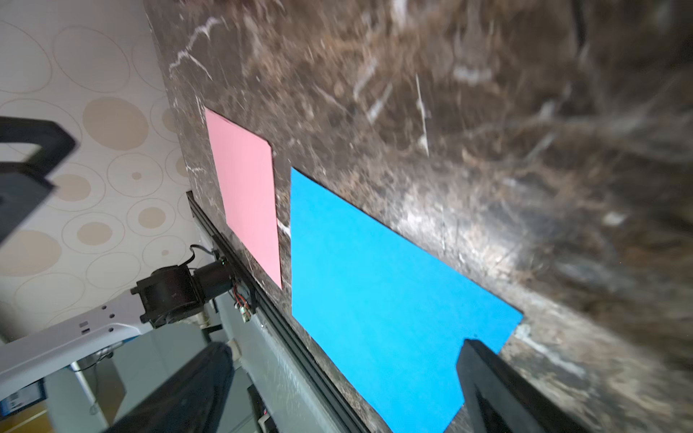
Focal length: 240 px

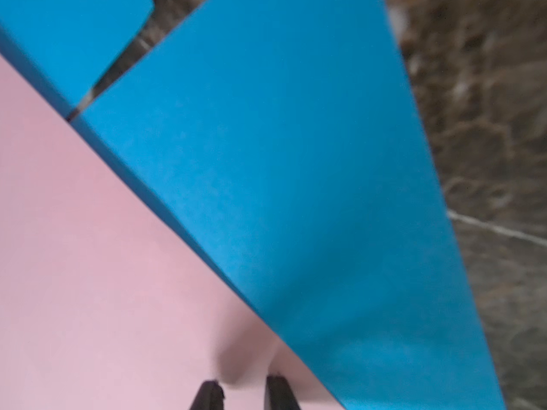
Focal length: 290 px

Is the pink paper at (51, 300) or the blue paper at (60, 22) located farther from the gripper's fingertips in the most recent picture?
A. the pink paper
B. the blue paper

B.

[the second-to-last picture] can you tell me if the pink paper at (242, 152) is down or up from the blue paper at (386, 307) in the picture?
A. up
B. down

A.

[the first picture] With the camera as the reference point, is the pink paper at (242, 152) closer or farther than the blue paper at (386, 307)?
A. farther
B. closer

A.

